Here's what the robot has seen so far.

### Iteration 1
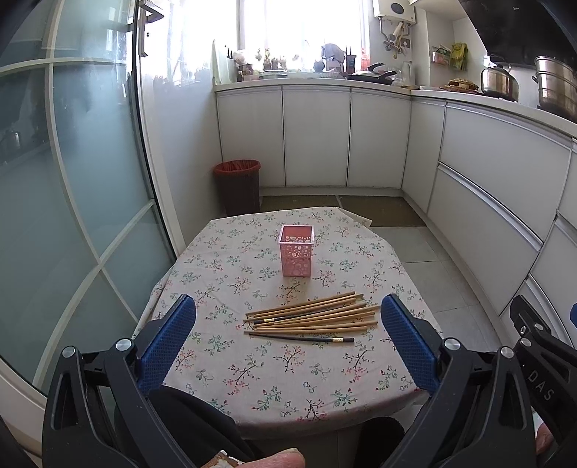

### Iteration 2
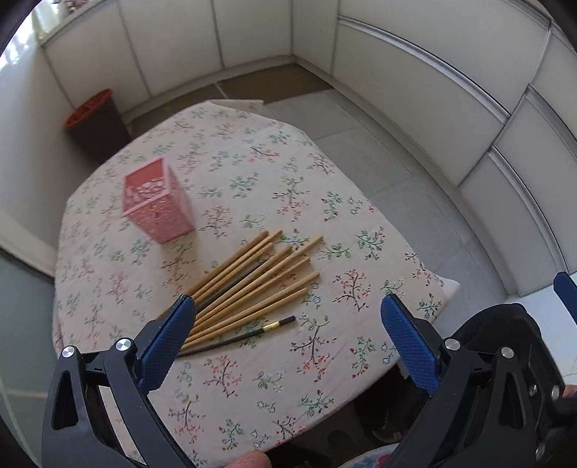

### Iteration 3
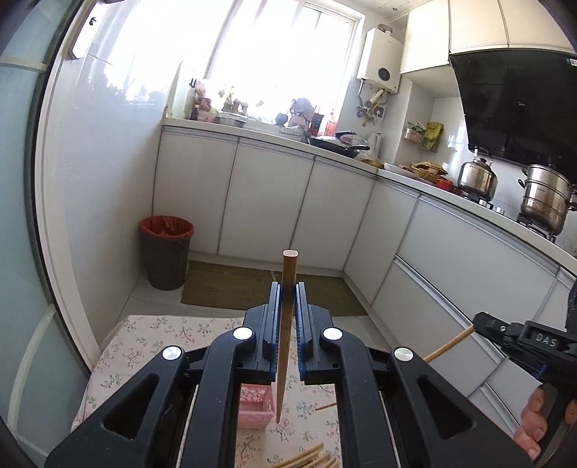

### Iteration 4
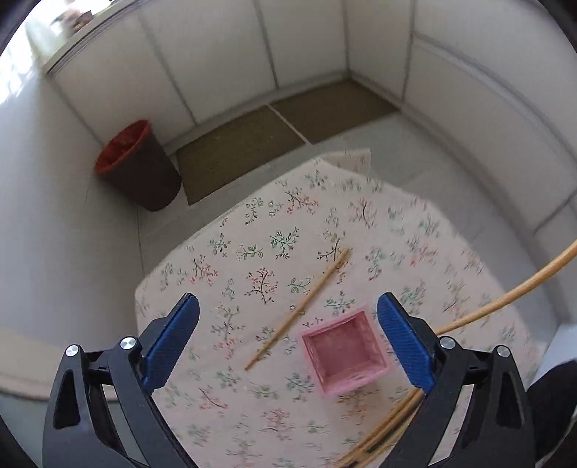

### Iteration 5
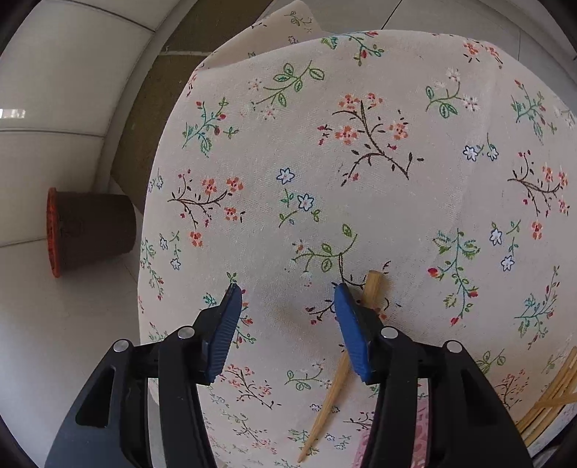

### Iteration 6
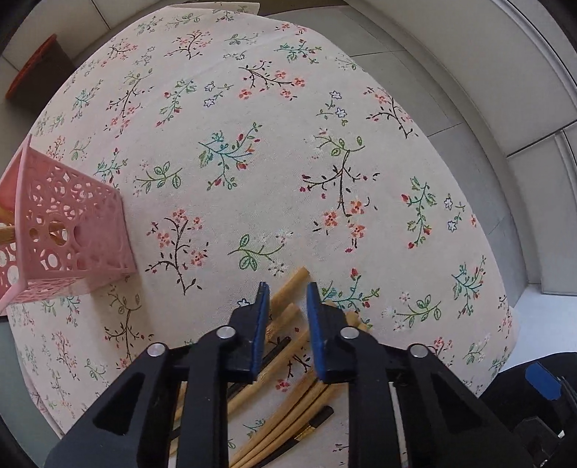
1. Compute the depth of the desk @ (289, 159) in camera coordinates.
14.9 cm.
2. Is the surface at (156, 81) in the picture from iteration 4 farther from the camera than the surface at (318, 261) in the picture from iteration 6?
Yes.
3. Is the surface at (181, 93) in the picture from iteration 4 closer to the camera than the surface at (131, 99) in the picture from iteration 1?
No.
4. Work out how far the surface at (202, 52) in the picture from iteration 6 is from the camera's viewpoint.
16.1 cm.
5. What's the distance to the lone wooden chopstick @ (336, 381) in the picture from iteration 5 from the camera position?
12.3 cm.
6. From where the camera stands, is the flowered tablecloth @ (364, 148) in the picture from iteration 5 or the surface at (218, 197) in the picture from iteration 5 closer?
The flowered tablecloth @ (364, 148) in the picture from iteration 5.
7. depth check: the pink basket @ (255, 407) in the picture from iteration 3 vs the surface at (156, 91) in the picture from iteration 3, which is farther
The surface at (156, 91) in the picture from iteration 3.
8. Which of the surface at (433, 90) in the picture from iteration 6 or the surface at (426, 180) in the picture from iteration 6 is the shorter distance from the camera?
The surface at (426, 180) in the picture from iteration 6.
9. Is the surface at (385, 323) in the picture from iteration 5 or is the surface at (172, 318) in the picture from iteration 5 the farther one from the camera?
The surface at (172, 318) in the picture from iteration 5.
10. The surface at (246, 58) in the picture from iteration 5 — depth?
11.2 cm.
